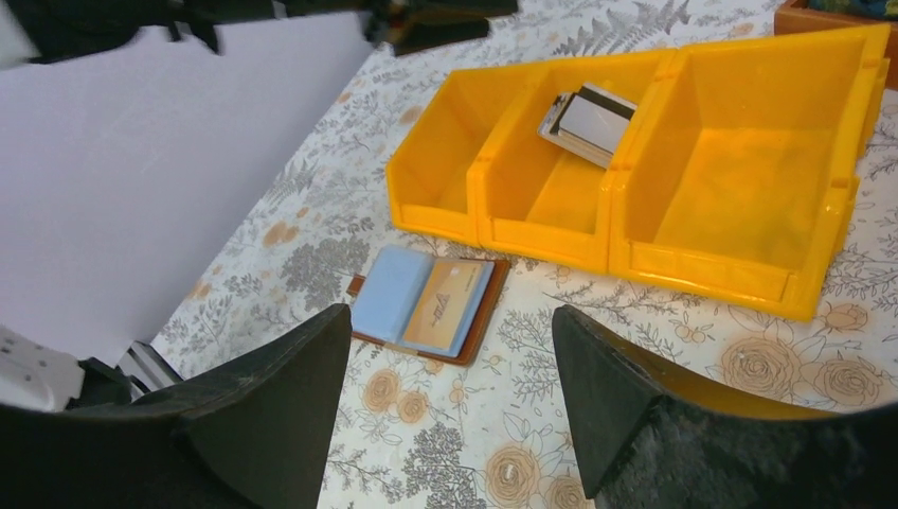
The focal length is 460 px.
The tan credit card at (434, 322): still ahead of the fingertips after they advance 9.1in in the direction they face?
No
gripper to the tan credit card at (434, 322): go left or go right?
left
